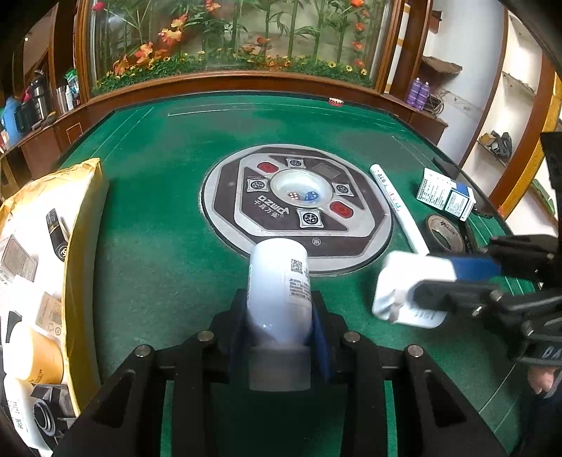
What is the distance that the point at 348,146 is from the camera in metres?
0.299

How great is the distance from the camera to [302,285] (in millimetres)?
103

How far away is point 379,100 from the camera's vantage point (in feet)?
3.464

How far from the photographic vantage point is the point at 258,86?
0.934 meters

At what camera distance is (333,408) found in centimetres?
9.0

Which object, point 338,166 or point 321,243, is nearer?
point 321,243

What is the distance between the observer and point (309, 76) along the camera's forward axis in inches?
37.34

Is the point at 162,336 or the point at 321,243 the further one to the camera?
the point at 321,243

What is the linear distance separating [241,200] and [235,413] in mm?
164

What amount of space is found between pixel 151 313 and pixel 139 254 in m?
0.050

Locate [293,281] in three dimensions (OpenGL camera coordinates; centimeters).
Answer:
(0.7, -2.1, -10.2)

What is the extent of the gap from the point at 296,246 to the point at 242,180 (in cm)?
11.8

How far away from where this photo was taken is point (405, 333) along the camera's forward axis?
123 millimetres

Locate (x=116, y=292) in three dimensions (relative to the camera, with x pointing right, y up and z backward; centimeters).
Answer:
(-11.4, -3.8, -11.6)

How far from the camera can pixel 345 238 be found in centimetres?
17.3

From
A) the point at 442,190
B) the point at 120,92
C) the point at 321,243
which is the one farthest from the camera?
the point at 120,92

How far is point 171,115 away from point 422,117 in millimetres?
1455
